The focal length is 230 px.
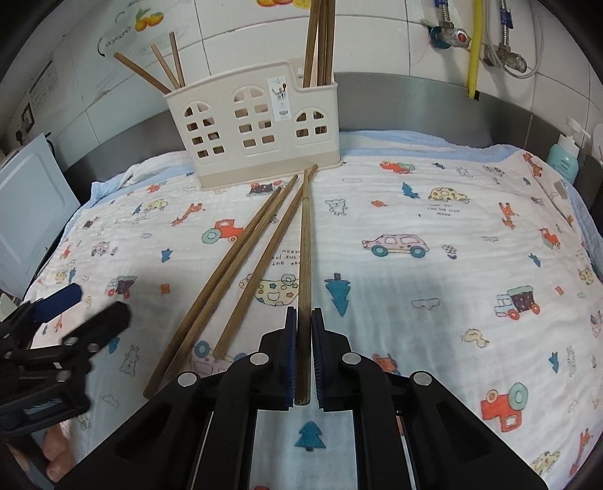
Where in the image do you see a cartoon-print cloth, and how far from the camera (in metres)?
(433, 211), 0.203 metres

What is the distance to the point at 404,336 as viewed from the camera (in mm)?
132

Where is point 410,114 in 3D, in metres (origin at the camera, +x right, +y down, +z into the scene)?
(0.182, -0.237, 0.300)

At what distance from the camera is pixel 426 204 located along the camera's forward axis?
0.693 feet

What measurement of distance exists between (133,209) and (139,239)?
101 millimetres

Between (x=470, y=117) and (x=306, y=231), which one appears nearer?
(x=306, y=231)

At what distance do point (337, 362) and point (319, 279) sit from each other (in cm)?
9.5

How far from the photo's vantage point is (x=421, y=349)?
124 millimetres

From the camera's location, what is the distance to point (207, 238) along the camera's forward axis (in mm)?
219

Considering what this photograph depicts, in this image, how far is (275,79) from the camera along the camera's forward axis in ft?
0.602

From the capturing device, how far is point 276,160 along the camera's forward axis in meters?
0.260

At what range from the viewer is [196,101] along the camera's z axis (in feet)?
0.628

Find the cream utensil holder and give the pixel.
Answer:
[256,132]

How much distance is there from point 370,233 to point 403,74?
309mm

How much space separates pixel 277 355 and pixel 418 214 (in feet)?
0.624

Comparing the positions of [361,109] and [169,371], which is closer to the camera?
[169,371]

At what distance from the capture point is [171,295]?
177 mm

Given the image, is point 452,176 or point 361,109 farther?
point 361,109

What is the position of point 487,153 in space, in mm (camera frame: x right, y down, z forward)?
(333, -183, 283)
